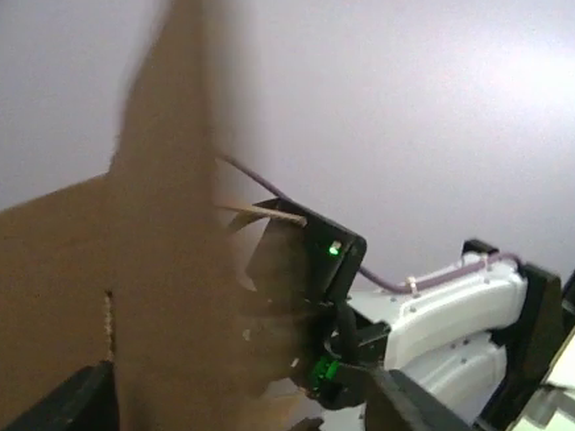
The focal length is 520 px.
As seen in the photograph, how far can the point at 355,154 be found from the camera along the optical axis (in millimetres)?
781

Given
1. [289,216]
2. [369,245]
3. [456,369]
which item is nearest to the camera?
[289,216]

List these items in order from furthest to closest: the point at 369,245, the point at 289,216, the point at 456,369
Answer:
1. the point at 369,245
2. the point at 456,369
3. the point at 289,216

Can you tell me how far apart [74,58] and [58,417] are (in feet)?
2.720

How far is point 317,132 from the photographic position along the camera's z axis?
2.566 ft

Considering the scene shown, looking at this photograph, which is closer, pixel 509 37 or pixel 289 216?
pixel 289 216

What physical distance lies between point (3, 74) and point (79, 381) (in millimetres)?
864

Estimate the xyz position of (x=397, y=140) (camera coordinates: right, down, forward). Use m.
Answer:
(0.160, -0.110, 0.782)

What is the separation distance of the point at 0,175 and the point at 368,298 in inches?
25.32

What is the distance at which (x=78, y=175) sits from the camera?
0.782 meters

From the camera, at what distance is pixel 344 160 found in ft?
2.563

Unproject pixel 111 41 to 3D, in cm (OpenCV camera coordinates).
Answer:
(-27.6, -27.3, 79.0)

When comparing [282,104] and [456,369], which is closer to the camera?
[456,369]

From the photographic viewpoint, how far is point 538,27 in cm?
78.5

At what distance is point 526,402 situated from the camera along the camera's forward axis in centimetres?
78.0

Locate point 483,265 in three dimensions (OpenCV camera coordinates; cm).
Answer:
(18.1, 4.7, 50.0)

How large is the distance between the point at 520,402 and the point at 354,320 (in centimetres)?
53.4

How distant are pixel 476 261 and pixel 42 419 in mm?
485

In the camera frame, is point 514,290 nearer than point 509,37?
Yes

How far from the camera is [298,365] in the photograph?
14.14 inches

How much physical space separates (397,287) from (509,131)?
44.6cm

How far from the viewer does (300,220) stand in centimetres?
33.3

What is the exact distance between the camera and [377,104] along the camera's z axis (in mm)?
783
